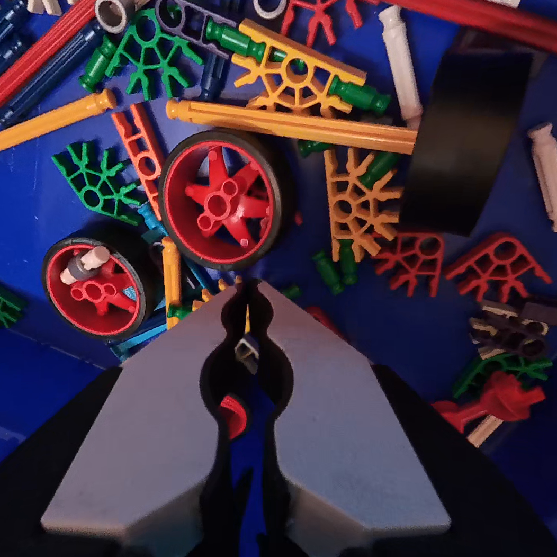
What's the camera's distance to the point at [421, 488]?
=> 67 millimeters
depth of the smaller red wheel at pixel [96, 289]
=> 162 millimeters
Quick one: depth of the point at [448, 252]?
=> 155 millimeters
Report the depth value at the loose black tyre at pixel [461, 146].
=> 101 millimeters
